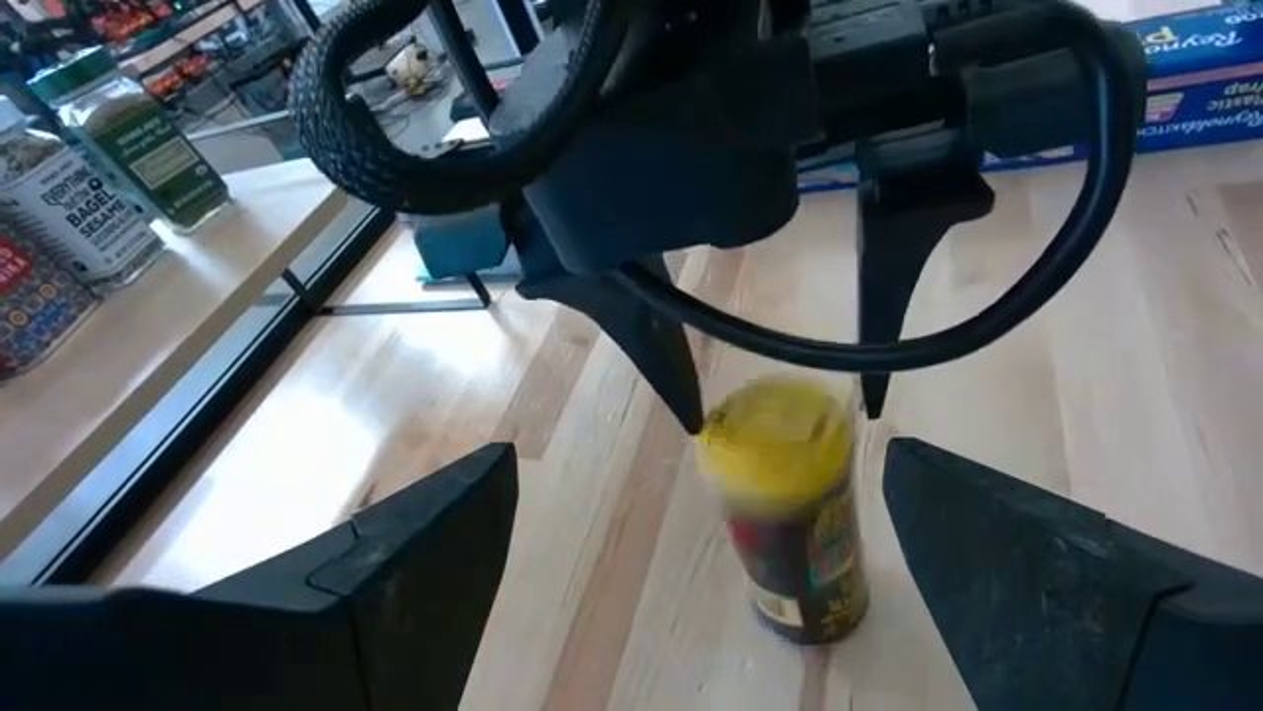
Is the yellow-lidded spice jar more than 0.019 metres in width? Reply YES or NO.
YES
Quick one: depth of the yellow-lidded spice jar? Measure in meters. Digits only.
0.19
